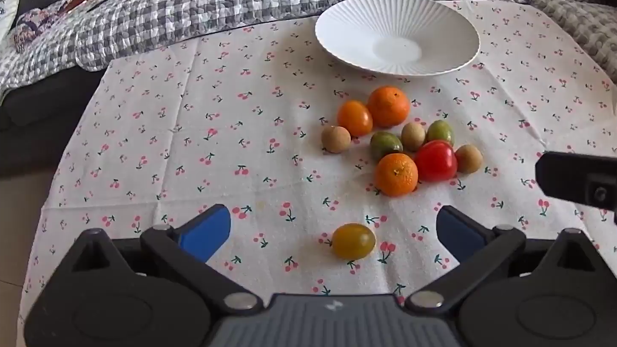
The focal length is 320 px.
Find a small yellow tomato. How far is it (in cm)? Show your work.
Pixel: (353, 241)
Edges: (331, 247), (374, 235)
Span in pixels = sqrt((374 - 331)**2 + (247 - 235)**2) = 45 px
True span ~ 3.4 cm
Distance from the camera = focal length * true span / span in pixels = 320 * 3.4 / 45 = 24.2 cm
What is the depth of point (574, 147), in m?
0.28
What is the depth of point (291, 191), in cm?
28.0
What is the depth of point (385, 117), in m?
0.31
